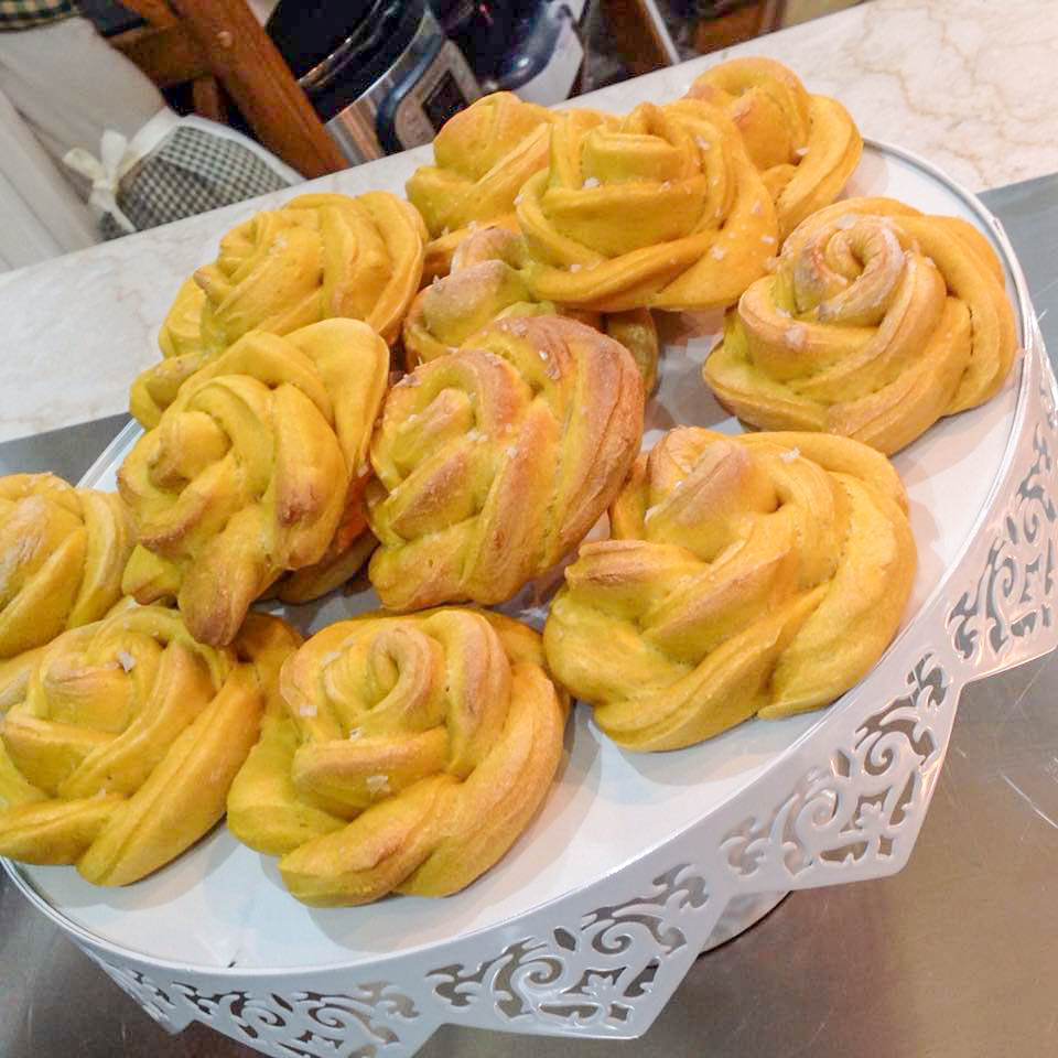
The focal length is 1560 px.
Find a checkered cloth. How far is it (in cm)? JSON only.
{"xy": [190, 179], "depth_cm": 125.2}
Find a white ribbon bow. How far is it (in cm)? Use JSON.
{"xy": [106, 173], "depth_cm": 126.6}
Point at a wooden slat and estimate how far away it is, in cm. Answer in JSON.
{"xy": [163, 53], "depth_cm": 125.2}
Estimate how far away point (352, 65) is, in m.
1.241
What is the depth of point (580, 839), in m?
0.680
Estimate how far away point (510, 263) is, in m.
0.780
